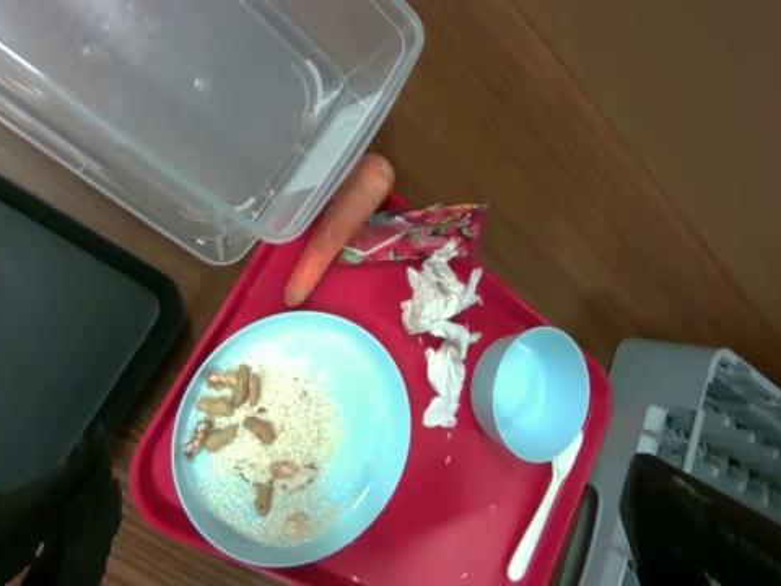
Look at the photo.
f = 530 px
Would a leftward sideways sweep of the gripper, in the camera's view, be the direction that could clip the white tissue? -> No
Suppose the white tissue was the goal and the gripper had been traveling to the left as the camera sees it. Has it overshot or stopped short? -> Overshot
